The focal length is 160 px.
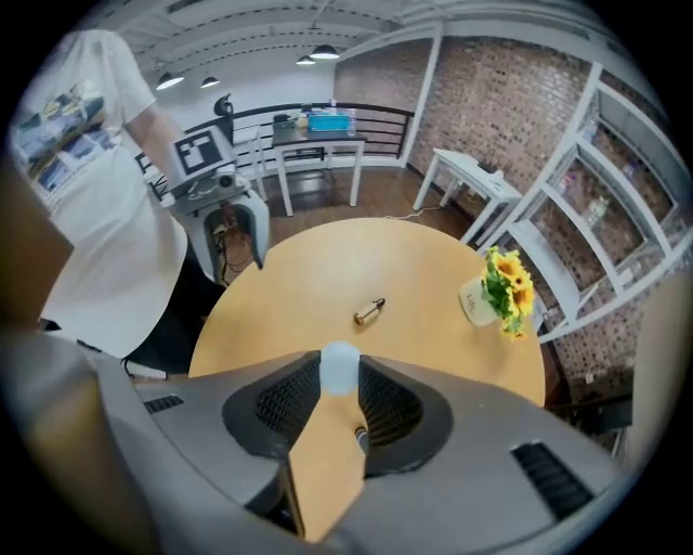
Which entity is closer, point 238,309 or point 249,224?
point 249,224

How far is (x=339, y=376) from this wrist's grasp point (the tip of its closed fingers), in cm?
2.1

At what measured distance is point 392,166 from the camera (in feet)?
8.645

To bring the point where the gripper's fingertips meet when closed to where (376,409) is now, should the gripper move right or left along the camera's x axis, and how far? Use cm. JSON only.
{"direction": "right", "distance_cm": 2.7}

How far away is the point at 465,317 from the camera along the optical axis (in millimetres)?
367

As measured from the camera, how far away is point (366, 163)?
251.6 cm

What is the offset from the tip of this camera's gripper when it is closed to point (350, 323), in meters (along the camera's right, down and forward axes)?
(0.024, 0.065, 0.246)

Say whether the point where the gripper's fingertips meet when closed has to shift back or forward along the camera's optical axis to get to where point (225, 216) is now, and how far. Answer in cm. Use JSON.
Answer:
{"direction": "forward", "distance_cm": 9.4}

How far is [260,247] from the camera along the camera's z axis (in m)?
0.194

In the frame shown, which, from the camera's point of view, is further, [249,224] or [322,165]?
[322,165]

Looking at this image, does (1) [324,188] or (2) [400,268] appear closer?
(2) [400,268]

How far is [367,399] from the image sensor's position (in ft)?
0.295

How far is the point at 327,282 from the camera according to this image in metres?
0.407

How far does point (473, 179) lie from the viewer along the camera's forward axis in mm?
1036

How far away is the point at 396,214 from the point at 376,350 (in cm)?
179.3

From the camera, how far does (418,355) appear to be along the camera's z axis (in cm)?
31.6

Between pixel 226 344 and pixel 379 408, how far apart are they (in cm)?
37.0

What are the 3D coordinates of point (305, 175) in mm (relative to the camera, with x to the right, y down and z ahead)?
(-555, -1440, 2235)

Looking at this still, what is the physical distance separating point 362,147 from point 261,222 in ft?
4.982

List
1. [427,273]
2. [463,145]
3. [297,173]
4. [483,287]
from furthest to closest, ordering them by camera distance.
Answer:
[297,173]
[463,145]
[427,273]
[483,287]

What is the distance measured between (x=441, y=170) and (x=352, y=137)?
168.6 centimetres

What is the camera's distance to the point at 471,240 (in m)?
1.677

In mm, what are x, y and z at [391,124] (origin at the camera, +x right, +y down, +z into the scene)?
(812, -2435, 2117)

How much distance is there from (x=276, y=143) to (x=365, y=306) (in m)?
1.403

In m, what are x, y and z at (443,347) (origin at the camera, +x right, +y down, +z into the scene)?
(0.235, 0.180, 0.325)

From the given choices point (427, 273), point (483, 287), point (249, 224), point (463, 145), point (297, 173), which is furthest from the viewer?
point (297, 173)

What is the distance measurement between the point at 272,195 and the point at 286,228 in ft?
2.300
